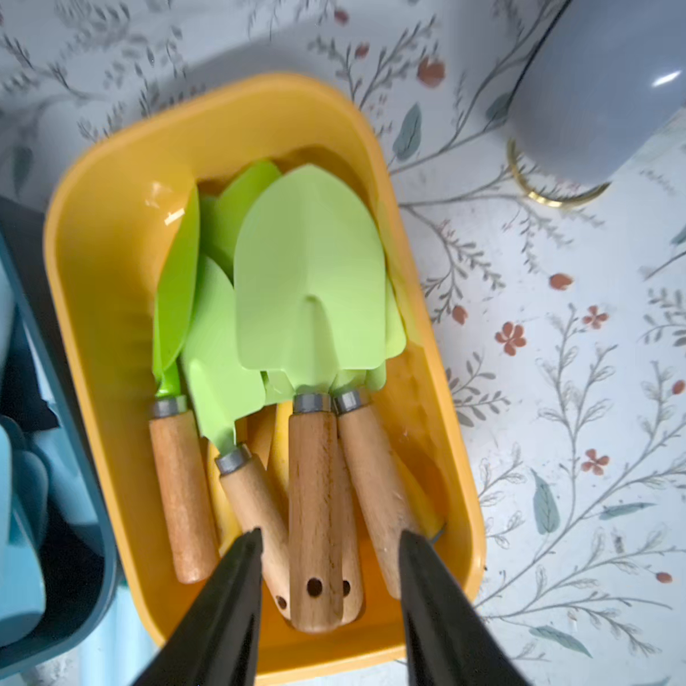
the yellow box seen at <99, 268> offset from fingertips along pointing direction: 13 cm
the yellow box seen at <99, 268> left-right offset from the fingertips: 12 cm to the left
Vertical TCP aim correction toward the yellow box seen at <99, 268> (wrist cam): up
